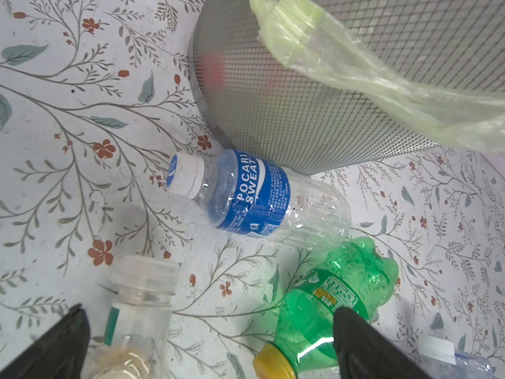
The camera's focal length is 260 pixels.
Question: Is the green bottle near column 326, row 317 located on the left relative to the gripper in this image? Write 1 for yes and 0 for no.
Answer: 0

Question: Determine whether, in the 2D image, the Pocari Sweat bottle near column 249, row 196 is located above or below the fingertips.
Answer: above

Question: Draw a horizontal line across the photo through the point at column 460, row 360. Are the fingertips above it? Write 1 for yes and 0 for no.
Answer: 1

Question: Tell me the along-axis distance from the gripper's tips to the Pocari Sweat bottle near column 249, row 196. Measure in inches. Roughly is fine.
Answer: about 4 inches

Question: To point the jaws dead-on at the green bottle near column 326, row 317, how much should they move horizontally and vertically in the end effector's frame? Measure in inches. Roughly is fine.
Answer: right: 3 inches, down: 4 inches

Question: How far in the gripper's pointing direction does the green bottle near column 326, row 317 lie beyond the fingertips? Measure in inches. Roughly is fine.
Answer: about 3 inches

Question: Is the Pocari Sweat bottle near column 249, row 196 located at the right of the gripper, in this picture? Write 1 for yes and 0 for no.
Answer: 1

